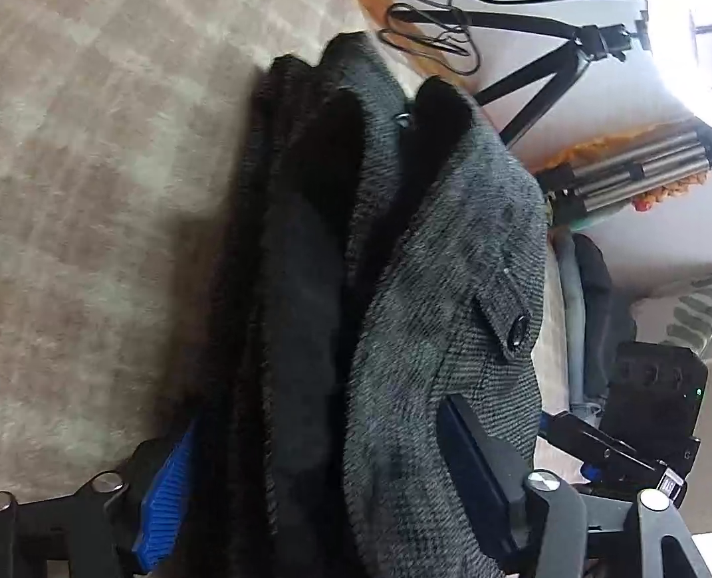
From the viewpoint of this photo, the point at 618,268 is 29.4 in away.
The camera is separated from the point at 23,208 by 3.2 in.
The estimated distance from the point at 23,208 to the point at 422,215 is 4.6 in.
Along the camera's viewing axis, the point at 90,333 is 3.7 in out.
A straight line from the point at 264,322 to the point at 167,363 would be 1.4 in long.
